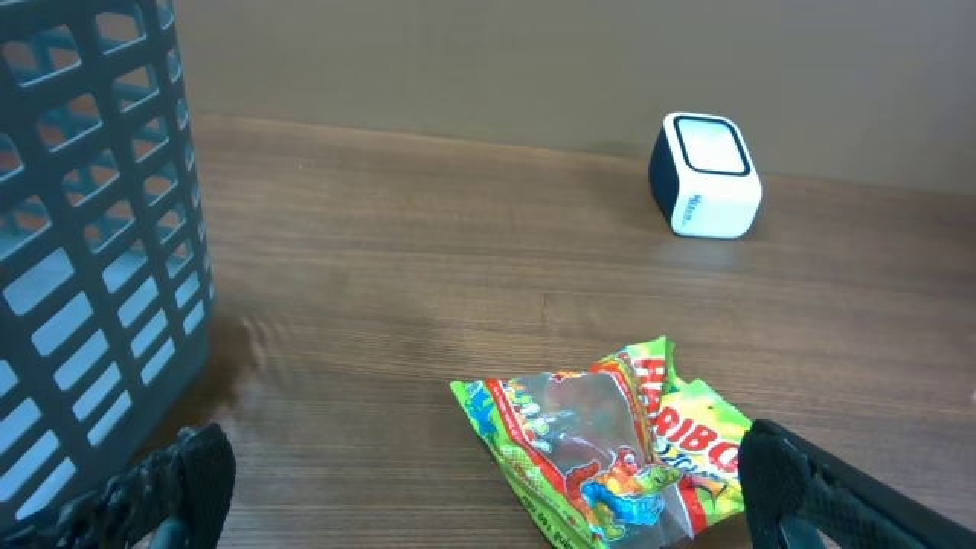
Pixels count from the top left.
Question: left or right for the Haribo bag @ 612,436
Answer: right

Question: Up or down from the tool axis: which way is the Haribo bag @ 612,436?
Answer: down

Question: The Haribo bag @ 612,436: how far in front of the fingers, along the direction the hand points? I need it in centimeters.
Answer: 13.2 centimeters

